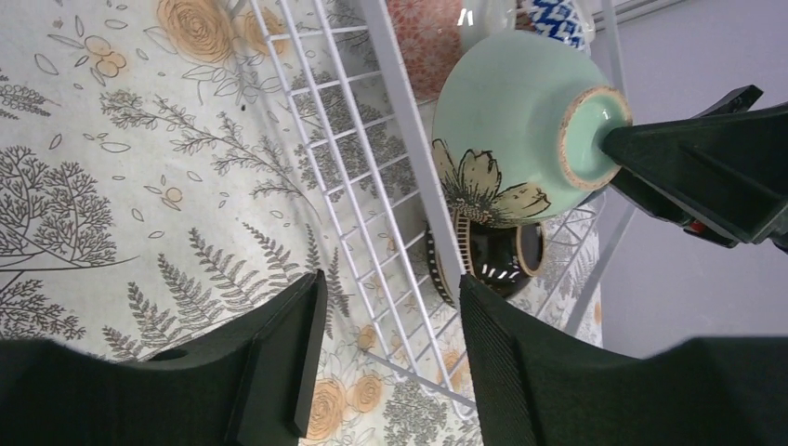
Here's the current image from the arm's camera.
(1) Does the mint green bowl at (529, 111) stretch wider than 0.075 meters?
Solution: Yes.
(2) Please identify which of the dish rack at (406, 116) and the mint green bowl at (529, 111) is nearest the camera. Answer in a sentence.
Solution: Looking at the dish rack at (406, 116) and the mint green bowl at (529, 111), what sits nearer the lens is the dish rack.
